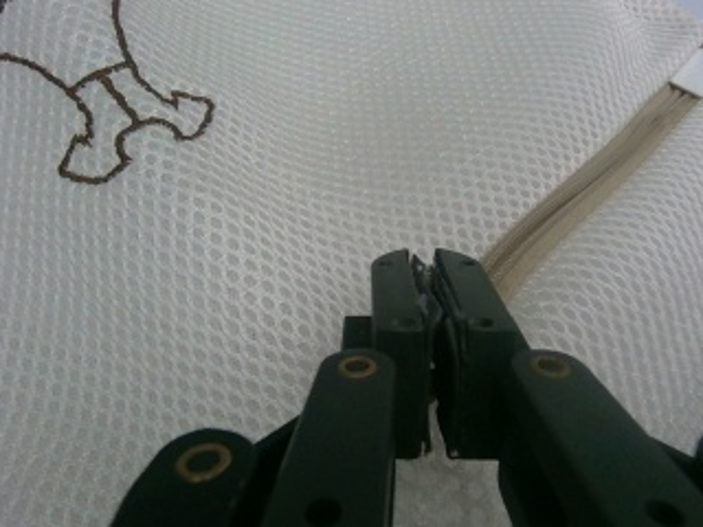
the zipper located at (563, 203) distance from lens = 13.8 cm.
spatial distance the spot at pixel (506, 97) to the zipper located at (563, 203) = 4.4 cm.
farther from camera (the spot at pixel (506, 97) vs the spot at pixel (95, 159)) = The spot at pixel (506, 97).
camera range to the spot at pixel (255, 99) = 15.0 cm.
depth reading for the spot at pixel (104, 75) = 14.2 cm.
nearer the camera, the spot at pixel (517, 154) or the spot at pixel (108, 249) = The spot at pixel (108, 249).
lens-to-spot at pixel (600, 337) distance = 11.4 cm.
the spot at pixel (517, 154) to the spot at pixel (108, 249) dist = 11.8 cm.
